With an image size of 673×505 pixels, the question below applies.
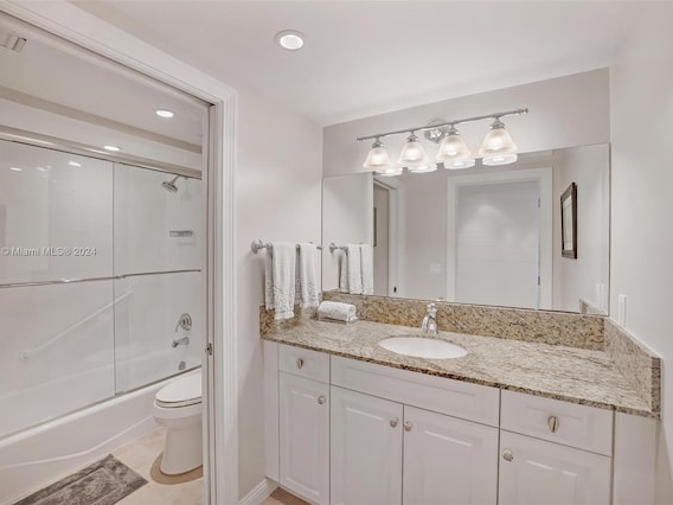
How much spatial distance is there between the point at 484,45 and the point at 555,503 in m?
1.73

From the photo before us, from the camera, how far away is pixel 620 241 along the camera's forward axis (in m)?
1.43

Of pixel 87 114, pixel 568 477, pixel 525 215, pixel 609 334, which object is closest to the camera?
pixel 568 477

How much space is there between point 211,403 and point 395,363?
3.07 ft

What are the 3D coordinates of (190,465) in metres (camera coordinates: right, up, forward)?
(-0.91, -1.32, 2.02)

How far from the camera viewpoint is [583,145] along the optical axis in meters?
1.63

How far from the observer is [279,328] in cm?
187

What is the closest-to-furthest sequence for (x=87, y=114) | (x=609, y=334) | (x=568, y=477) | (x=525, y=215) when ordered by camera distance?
(x=568, y=477)
(x=609, y=334)
(x=525, y=215)
(x=87, y=114)

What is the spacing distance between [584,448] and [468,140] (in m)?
1.47

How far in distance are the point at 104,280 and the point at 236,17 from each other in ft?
7.39

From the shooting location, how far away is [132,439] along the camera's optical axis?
2319 millimetres

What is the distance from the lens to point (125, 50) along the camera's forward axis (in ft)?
3.93

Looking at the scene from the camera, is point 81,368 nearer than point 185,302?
Yes

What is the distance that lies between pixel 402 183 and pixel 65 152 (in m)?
2.32

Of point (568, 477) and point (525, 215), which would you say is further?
point (525, 215)

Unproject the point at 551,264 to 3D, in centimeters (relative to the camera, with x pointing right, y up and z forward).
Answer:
(110, -6, 175)

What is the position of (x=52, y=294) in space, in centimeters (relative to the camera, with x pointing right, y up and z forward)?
(-201, -30, 226)

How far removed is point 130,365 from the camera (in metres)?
2.65

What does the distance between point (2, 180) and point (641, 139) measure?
328 cm

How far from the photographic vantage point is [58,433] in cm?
196

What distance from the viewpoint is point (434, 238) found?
2036 millimetres

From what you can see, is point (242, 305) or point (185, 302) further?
point (185, 302)

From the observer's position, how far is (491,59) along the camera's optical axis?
1.51 m
